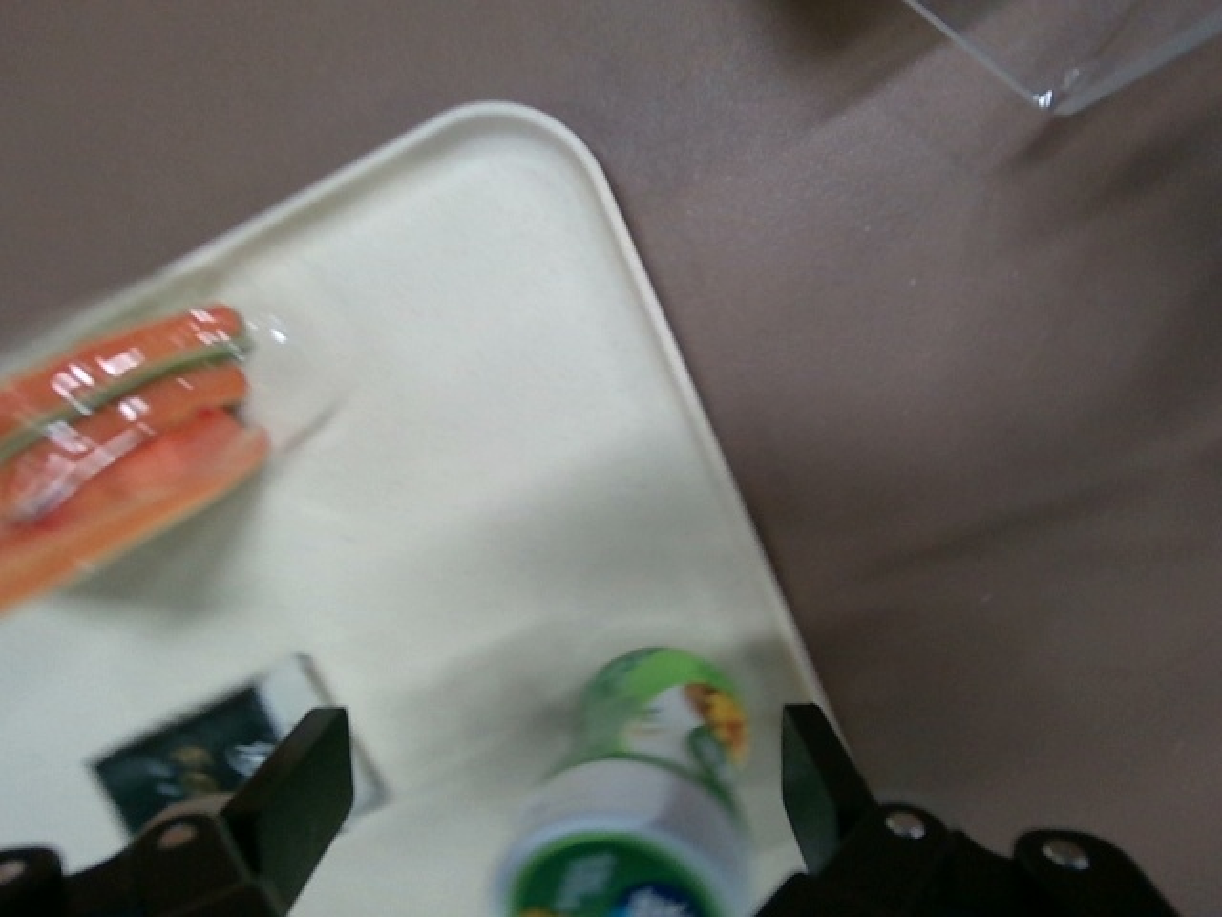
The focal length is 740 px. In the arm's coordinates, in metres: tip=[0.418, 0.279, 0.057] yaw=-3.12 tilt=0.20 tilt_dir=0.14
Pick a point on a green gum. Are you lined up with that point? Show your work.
Green gum: pixel (642, 801)
Where the gripper would land: (632, 602)
Error right in the picture ≈ 0.016 m
Error up in the picture ≈ -0.015 m
Picture right, in the arm's axes = (cos(yaw), sin(yaw)) = (cos(-3.12), sin(-3.12)) = (-1.000, -0.022)
Picture up, in the arm's axes = (-sin(yaw), cos(yaw)) = (0.022, -1.000)
Move = error right × picture right + error up × picture up = 0.016 × (-1.000, -0.022) + (-0.015) × (0.022, -1.000) = (-0.016, 0.015) m
New position = tip + move = (0.418, 0.279) + (-0.016, 0.015) = (0.402, 0.294) m
Length of the move = √((-0.016)² + 0.015²) = 0.022 m
Lined up (within 0.02 m)? 0.022 ≥ 0.02, so no
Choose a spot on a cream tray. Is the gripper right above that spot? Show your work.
Cream tray: pixel (478, 384)
Where the gripper would land: (632, 602)
Error right in the picture ≈ -0.045 m
Error up in the picture ≈ 0.066 m
Picture right, in the arm's axes = (cos(yaw), sin(yaw)) = (cos(-3.12), sin(-3.12)) = (-1.000, -0.022)
Picture up, in the arm's axes = (-sin(yaw), cos(yaw)) = (0.022, -1.000)
Move = error right × picture right + error up × picture up = -0.045 × (-1.000, -0.022) + 0.066 × (0.022, -1.000) = (0.046, -0.065) m
New position = tip + move = (0.418, 0.279) + (0.046, -0.065) = (0.464, 0.214) m
Length of the move = √(0.046² + (-0.065)²) = 0.080 m
Lined up (within 0.02 m)? 0.080 ≥ 0.02, so no
